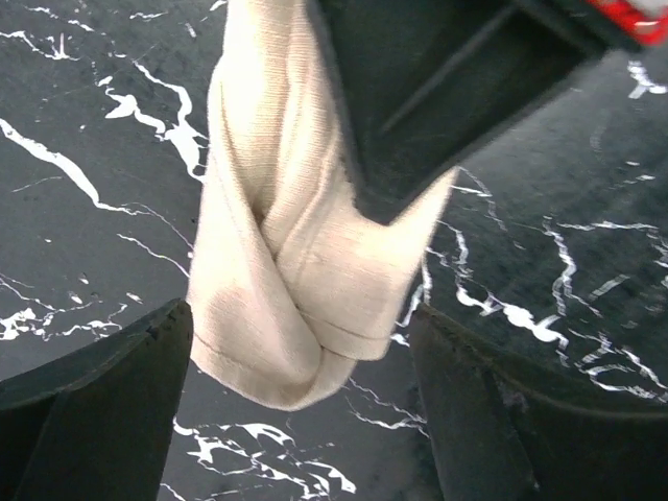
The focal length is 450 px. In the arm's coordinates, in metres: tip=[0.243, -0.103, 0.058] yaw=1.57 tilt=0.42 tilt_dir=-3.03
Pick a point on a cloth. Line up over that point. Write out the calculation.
Cloth: at (303, 271)
Going straight down, the gripper lands at: (302, 277)
Error right in the image ≈ 0.001 m
Error up in the image ≈ 0.002 m
Image right, in the arm's axes = (cos(yaw), sin(yaw)) = (cos(1.57), sin(1.57)) = (0.001, 1.000)
Image up, in the arm's axes = (-sin(yaw), cos(yaw)) = (-1.000, 0.001)
Move = error right × image right + error up × image up = 0.001 × (0.001, 1.000) + 0.002 × (-1.000, 0.001) = (-0.002, 0.001) m
New position = tip + move = (0.243, -0.103) + (-0.002, 0.001) = (0.241, -0.102) m
Distance to move = √((-0.002)² + 0.001²) = 0.002 m
Already lined up (within 0.02 m)? 0.002 < 0.02, so yes
